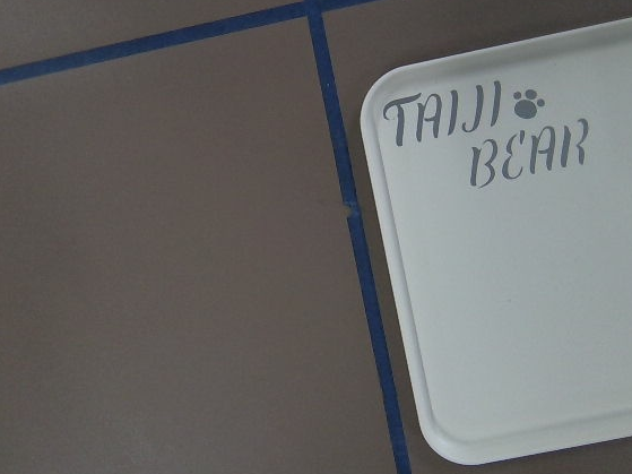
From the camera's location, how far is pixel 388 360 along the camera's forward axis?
1.188ft

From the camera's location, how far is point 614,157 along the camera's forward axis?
35.0cm

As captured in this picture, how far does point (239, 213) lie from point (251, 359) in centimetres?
10.2

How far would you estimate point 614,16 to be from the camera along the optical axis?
13.63 inches

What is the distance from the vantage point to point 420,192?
35.4cm

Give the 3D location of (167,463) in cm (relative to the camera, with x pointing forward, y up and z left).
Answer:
(36.9, -16.0, 10.5)

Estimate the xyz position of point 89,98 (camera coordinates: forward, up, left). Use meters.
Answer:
(0.356, 0.094, 0.154)

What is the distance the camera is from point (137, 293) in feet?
1.191

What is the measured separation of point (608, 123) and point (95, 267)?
35.8 cm

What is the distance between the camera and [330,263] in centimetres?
35.9

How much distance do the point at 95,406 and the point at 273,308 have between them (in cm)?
14.5

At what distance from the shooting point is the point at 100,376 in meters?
0.367

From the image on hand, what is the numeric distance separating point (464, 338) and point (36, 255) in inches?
11.84

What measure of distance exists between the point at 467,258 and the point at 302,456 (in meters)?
0.178

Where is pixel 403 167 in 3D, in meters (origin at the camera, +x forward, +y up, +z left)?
(0.353, 0.046, -0.058)

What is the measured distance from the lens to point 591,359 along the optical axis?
357mm

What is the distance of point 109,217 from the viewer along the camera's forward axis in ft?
1.182

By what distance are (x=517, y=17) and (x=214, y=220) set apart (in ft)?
0.790
